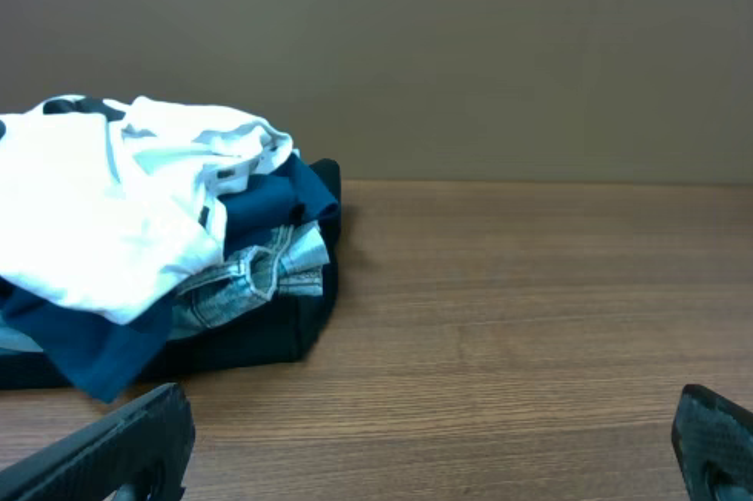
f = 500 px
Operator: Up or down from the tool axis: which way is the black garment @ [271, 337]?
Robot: Down
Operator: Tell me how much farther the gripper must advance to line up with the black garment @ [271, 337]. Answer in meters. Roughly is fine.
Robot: 0.20 m
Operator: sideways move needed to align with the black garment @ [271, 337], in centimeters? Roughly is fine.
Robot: Left 11 cm
